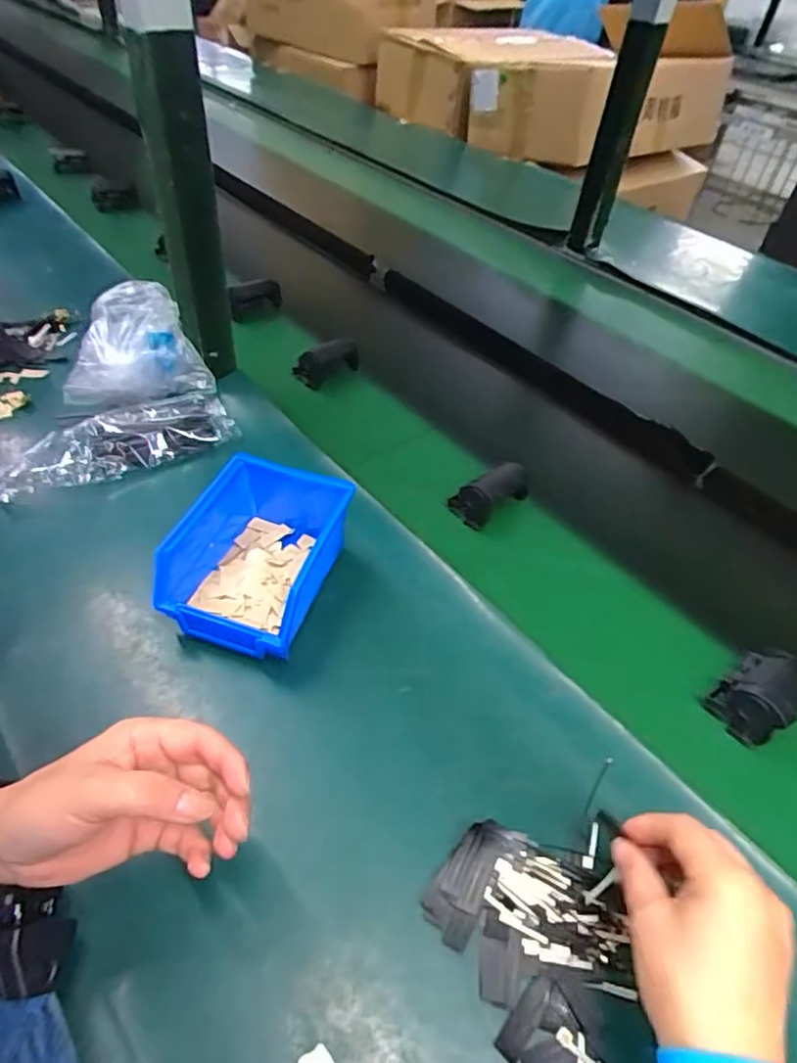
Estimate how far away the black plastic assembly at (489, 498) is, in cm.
58.0
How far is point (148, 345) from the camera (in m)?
0.593
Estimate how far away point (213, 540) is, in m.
0.445
